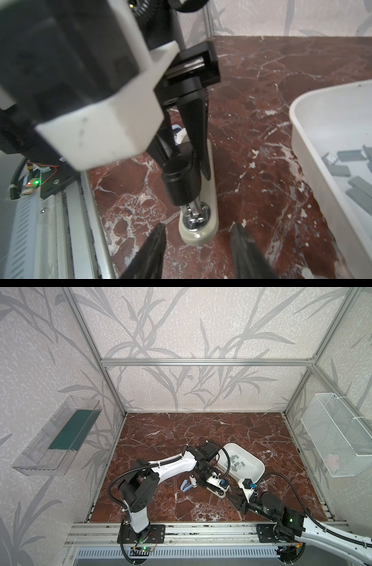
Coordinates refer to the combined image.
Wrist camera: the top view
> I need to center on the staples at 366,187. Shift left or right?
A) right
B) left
A) right
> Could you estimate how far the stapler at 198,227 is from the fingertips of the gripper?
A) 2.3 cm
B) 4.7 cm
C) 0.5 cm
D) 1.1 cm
B) 4.7 cm
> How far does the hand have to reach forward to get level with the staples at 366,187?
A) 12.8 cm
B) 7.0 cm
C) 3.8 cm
B) 7.0 cm
